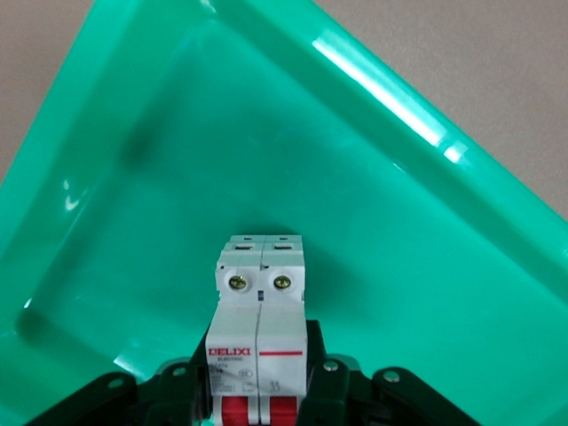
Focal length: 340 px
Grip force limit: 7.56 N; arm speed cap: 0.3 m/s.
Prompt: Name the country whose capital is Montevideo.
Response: Uruguay

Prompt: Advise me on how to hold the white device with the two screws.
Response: Grip it firmly by its flat plastic sides, keeping clear of the screws and the red parts.

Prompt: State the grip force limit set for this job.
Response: 7.56 N

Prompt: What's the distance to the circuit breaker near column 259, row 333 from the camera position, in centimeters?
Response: 11.9 cm

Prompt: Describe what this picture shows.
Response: A black gripper holds a white DELIXI circuit breaker with red parts over a shiny green tray on a brownish surface.

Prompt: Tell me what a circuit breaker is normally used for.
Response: It cuts off the electricity when a circuit is overloaded or shorted.

